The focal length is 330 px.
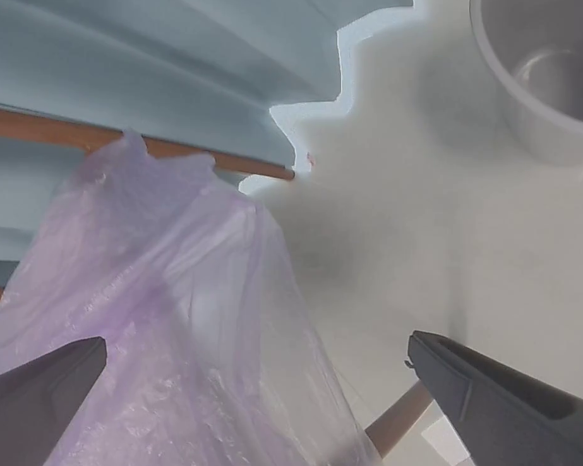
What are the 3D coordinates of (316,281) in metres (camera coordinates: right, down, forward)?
(0.045, 0.088, 0.593)

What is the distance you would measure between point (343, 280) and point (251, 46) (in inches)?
15.55

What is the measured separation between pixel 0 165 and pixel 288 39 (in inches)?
16.51

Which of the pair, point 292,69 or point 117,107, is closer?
point 117,107

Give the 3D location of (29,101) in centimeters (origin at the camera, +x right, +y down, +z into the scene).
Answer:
(-23.8, -11.3, 22.4)

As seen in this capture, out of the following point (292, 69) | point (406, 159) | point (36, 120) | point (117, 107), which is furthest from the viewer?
point (406, 159)

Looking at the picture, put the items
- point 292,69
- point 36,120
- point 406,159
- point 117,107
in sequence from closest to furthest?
point 36,120 < point 117,107 < point 292,69 < point 406,159

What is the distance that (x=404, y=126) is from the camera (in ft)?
1.69

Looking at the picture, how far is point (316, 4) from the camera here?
428mm

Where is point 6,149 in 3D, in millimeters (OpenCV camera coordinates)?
(-349, -91, 303)

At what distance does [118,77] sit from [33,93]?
10.4cm

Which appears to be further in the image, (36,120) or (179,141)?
(179,141)

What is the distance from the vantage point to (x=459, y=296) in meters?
0.46

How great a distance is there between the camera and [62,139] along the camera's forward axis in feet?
0.85

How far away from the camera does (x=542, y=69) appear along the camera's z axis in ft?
1.13

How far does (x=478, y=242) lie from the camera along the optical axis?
17.47 inches

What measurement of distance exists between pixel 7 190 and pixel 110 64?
217 mm

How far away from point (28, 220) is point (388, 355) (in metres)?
0.57

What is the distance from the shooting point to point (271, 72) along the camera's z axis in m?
0.41

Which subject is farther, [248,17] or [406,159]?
[406,159]

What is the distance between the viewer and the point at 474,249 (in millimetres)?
447

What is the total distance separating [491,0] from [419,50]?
28.0 centimetres

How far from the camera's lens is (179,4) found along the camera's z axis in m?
0.26
